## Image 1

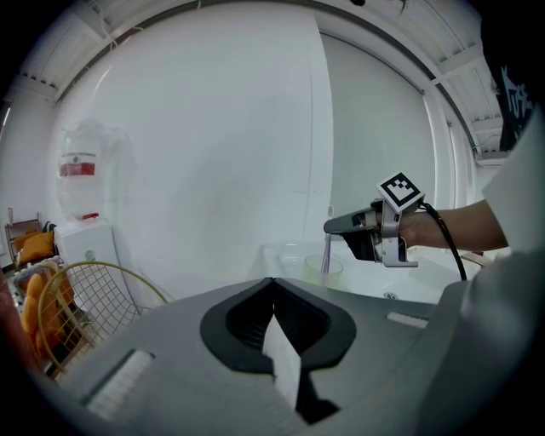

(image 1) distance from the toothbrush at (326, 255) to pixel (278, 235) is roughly 9.9 inches
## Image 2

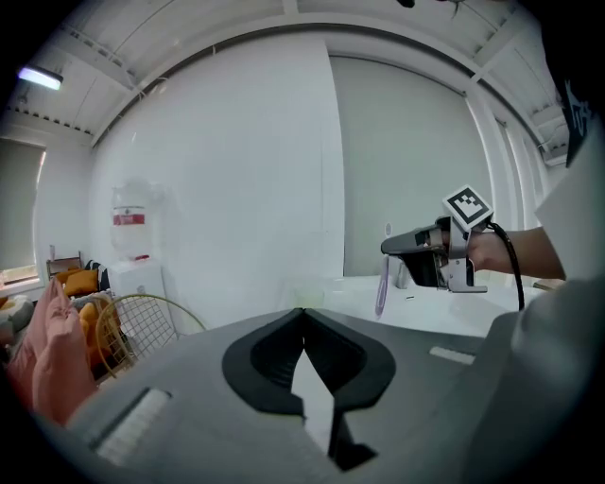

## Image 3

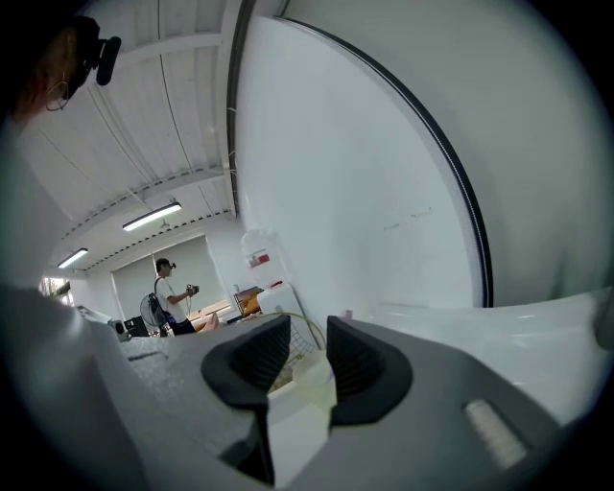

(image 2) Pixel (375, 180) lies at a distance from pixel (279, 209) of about 22.1 inches.
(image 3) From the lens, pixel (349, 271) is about 17.9 inches away.
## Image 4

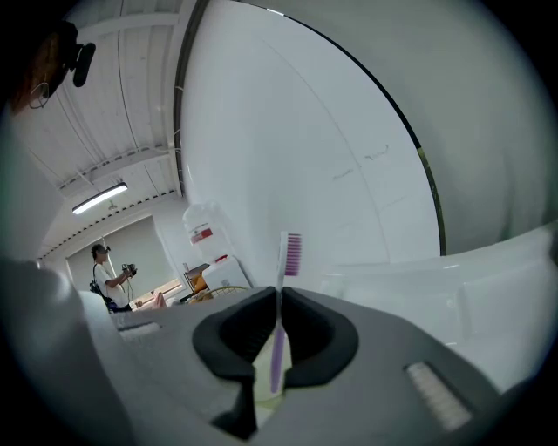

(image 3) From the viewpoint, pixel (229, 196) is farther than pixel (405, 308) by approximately 97.4 inches.
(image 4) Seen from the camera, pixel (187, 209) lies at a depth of 35.1 inches.
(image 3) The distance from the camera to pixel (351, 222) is 14.9 inches.
